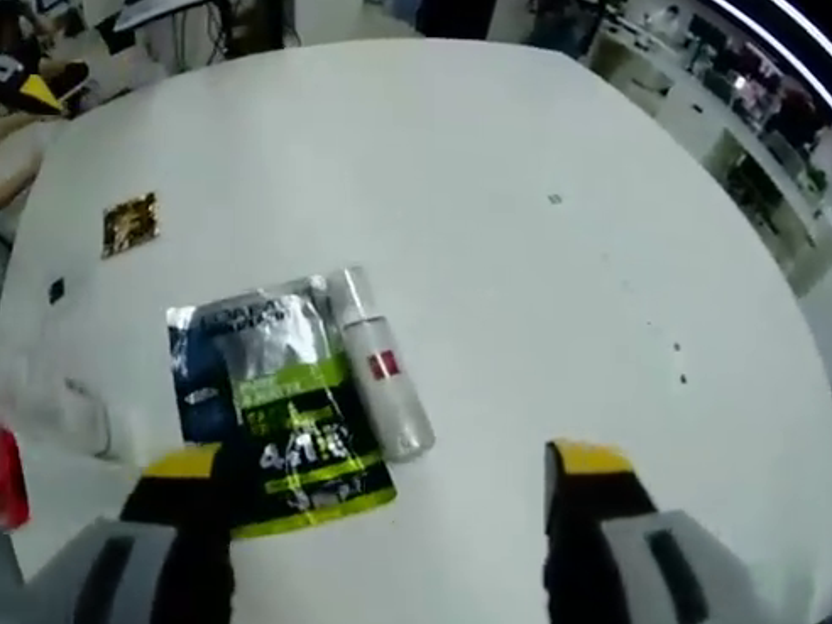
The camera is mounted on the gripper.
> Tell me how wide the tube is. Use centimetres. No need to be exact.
Maybe 3 centimetres.
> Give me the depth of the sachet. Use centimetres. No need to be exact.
20 centimetres from the camera.
